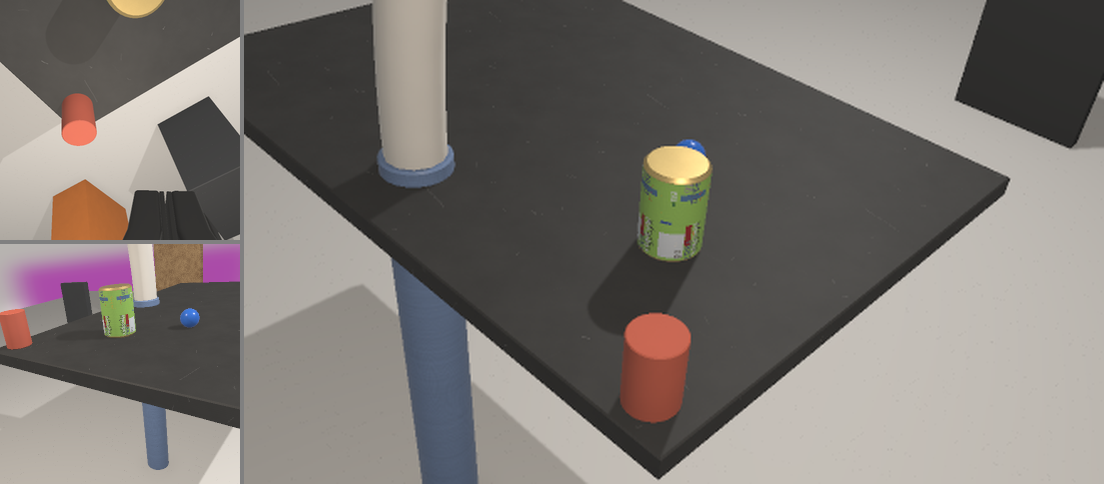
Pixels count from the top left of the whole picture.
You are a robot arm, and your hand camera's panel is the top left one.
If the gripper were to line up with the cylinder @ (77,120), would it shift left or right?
Going by the photo, left.
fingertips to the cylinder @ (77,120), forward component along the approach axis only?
Approx. 0.261 m.
